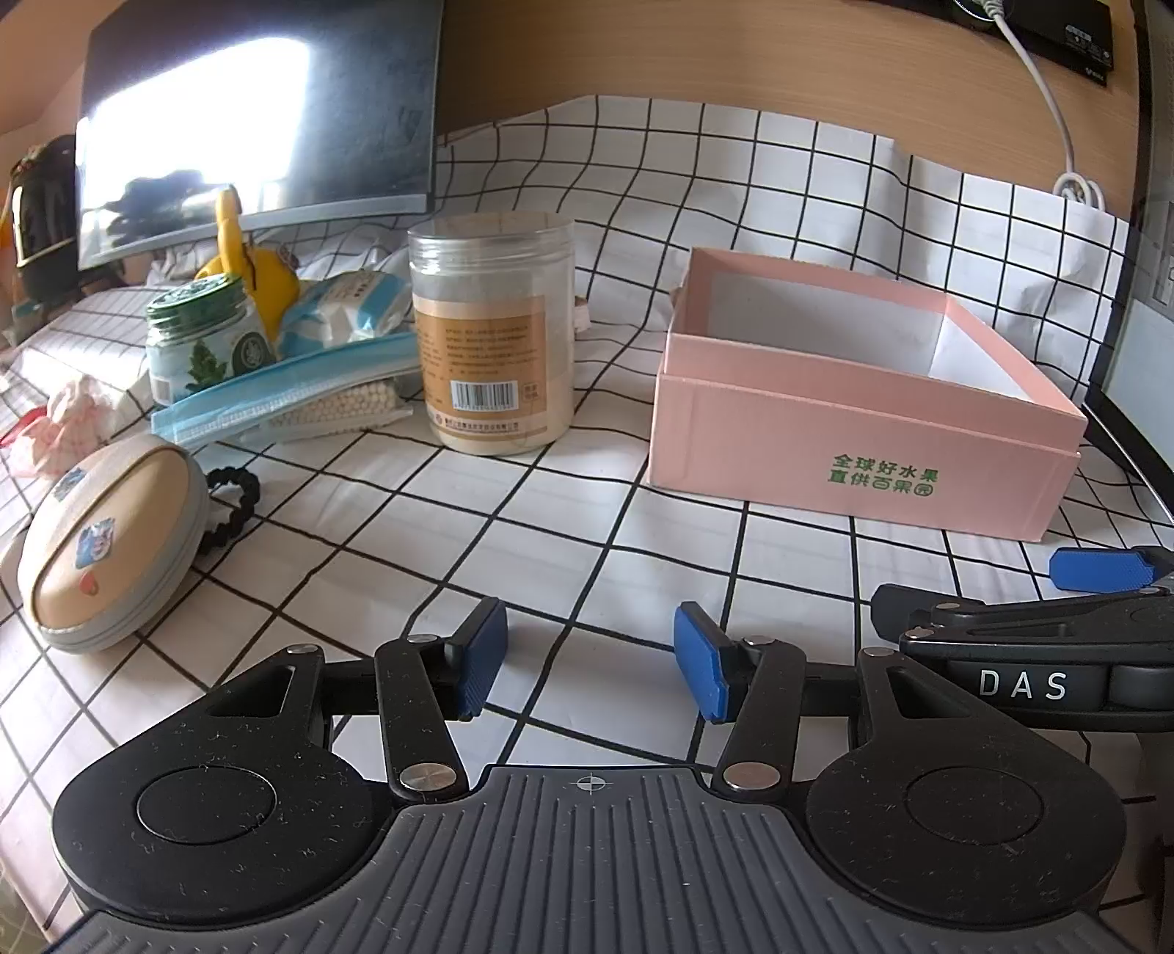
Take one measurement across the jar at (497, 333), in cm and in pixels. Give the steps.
Actual span ≈ 7.2 cm
Edges: (417, 336), (575, 331)
Span in pixels = √((575 - 417)² + (336 - 331)²) = 158 px
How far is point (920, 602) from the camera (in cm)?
14.9
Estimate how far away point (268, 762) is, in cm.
5.6
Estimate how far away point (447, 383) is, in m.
0.237
